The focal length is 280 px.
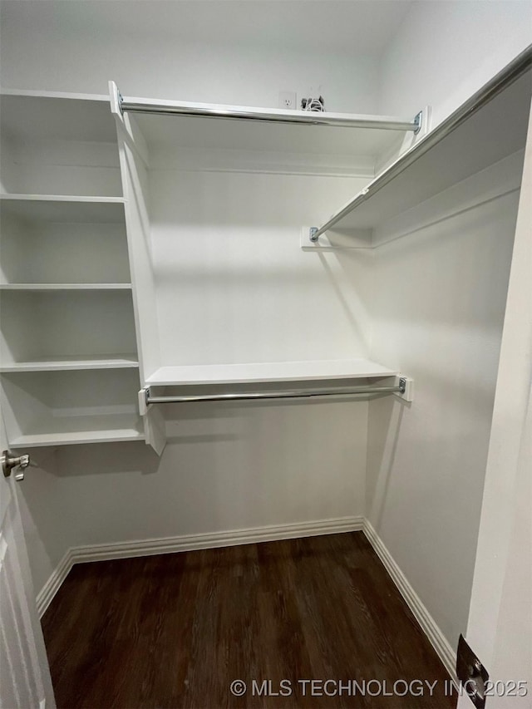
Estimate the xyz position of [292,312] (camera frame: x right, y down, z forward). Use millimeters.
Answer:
(154, -244, 1658)

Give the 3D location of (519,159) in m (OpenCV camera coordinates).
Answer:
(0.75, -0.58, 0.84)

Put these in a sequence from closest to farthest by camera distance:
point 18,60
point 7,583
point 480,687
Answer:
point 480,687, point 7,583, point 18,60

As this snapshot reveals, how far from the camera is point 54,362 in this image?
126 centimetres

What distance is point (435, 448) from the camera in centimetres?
124

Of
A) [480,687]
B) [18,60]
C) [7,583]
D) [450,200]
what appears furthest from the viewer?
[18,60]

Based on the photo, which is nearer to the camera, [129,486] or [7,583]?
[7,583]

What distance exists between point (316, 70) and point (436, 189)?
96 cm

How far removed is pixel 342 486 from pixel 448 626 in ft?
2.60

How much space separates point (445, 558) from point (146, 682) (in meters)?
1.34

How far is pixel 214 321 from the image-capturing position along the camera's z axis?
1.60m

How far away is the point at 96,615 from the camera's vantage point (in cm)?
142

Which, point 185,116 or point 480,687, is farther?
point 185,116

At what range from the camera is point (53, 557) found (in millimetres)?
1563

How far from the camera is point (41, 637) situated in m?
0.93

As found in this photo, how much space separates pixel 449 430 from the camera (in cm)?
116

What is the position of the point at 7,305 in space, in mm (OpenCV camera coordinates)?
(-1134, -215, 1236)

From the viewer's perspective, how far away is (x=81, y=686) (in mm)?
1149

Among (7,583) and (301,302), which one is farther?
(301,302)

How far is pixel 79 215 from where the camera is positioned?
132 cm

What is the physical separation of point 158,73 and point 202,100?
23 centimetres

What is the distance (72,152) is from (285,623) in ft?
8.17

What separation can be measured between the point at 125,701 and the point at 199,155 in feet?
7.97
